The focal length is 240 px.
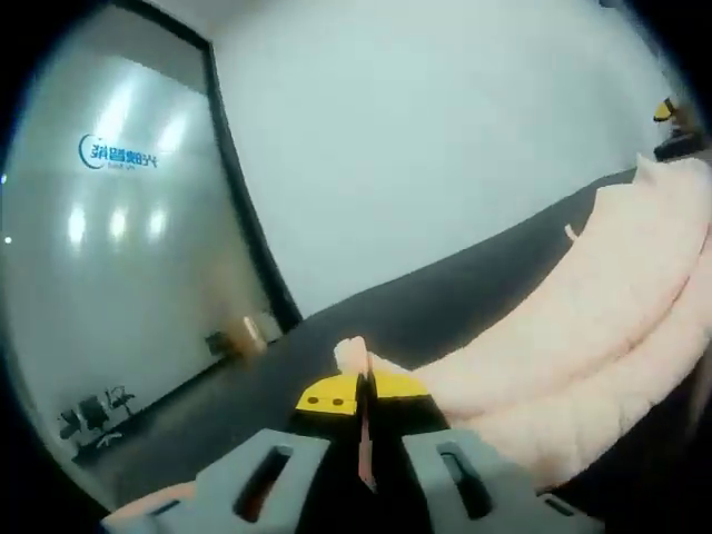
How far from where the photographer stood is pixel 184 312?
39.2 centimetres

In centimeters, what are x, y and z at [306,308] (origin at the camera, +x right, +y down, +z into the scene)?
(-17.4, 12.5, 72.5)

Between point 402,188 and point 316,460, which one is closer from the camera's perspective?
point 316,460

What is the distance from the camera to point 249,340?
550 millimetres

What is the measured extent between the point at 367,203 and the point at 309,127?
12.84 inches

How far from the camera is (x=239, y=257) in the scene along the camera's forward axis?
635mm

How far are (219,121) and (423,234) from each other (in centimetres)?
87.3

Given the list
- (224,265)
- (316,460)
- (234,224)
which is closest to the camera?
(316,460)

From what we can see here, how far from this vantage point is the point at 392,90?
59.1 centimetres

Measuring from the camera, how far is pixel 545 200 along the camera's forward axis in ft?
1.809

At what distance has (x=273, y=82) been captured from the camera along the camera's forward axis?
646mm

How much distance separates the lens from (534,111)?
50.1cm

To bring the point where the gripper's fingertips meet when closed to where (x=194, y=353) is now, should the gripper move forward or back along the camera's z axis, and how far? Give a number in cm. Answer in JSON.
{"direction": "forward", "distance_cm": 25.3}

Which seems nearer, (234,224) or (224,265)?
(224,265)

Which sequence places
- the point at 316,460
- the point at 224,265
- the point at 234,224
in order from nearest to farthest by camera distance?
the point at 316,460 → the point at 224,265 → the point at 234,224

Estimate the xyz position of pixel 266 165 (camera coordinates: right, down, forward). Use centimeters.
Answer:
(-31.7, -34.6, 68.7)

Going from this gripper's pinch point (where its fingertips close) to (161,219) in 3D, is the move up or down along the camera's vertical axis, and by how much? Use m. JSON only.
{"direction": "up", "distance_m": 0.164}

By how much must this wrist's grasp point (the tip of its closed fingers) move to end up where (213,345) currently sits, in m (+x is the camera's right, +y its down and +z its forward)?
(-0.333, 0.122, 0.312)

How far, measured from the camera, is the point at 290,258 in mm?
711

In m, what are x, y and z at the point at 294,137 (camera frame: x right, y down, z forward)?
(-0.219, -0.429, 0.660)

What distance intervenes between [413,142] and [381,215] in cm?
24.1

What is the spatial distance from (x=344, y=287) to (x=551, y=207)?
2.248 feet

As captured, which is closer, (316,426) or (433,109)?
(316,426)

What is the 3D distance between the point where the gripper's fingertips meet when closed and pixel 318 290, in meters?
0.600

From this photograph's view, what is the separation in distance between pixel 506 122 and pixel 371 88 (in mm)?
454

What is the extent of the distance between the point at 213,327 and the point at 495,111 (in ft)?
3.315

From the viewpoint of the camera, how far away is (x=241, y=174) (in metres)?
0.696
